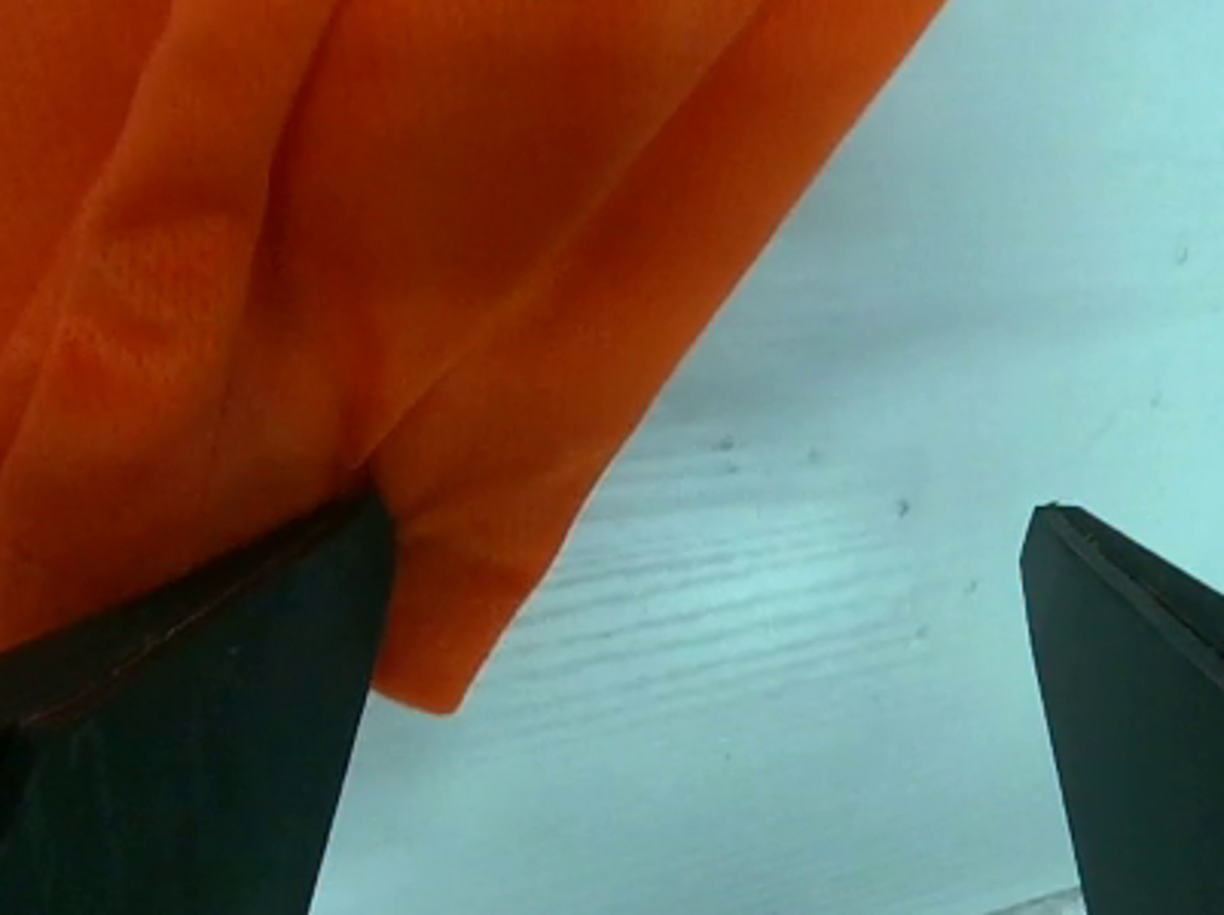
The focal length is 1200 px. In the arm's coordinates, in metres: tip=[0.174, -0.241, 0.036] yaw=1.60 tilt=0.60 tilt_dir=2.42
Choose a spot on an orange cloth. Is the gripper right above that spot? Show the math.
Orange cloth: pixel (318, 44)
Where the gripper would land: (643, 454)
Gap right in the image ≈ -0.035 m
Gap up in the image ≈ 0.060 m
Image right, in the arm's axes = (cos(yaw), sin(yaw)) = (cos(1.60), sin(1.60)) = (-0.029, 1.000)
Image up, in the arm's axes = (-sin(yaw), cos(yaw)) = (-1.000, -0.029)
Move = gap right × image right + gap up × image up = -0.035 × (-0.029, 1.000) + 0.060 × (-1.000, -0.029) = (-0.059, -0.037) m
Target = tip + move = (0.174, -0.241) + (-0.059, -0.037) = (0.115, -0.278) m
Length of the move = √((-0.059)² + (-0.037)²) = 0.070 m
Lined up (within 0.02 m)? 0.070 ≥ 0.02, so no
